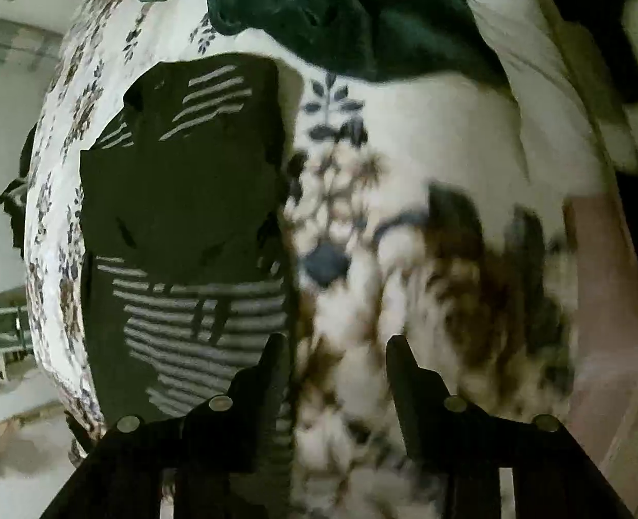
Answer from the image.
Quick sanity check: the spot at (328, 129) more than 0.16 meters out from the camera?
yes
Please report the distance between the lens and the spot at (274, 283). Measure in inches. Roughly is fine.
11
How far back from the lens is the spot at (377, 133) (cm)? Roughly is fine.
24
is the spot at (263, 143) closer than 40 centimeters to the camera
yes
